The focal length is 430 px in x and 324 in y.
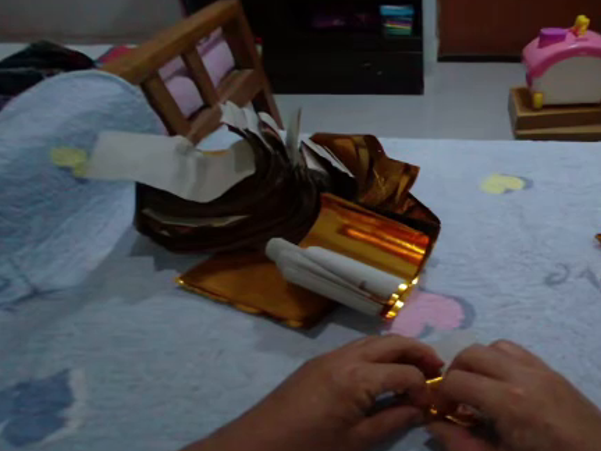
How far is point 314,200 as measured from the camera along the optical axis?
1.376 feet

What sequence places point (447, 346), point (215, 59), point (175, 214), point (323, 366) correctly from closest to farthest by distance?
point (323, 366) → point (447, 346) → point (175, 214) → point (215, 59)

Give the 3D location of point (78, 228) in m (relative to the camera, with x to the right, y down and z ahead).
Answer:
(-0.232, 0.006, 0.580)

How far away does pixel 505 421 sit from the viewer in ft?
0.66

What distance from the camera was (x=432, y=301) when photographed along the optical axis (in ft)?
1.16

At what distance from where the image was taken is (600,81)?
0.89 metres

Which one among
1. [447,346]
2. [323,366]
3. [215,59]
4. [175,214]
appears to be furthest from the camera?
[215,59]

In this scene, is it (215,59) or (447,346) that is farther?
(215,59)

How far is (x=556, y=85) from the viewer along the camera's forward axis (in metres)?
0.91

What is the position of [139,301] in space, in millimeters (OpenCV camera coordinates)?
(-129, 88, 431)

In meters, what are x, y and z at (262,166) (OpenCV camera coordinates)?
(-0.029, -0.070, 0.420)

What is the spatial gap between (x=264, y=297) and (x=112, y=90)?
0.45 metres

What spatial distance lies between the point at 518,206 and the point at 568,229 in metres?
0.06

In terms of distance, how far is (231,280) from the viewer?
0.42 metres

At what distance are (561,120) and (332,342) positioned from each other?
40.16 inches

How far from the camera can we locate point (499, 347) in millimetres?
258

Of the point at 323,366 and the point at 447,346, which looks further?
the point at 447,346

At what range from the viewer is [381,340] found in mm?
281

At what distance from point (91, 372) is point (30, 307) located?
0.14 meters

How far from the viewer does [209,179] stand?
451 mm

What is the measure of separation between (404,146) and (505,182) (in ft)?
0.63

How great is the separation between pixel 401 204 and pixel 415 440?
267 millimetres
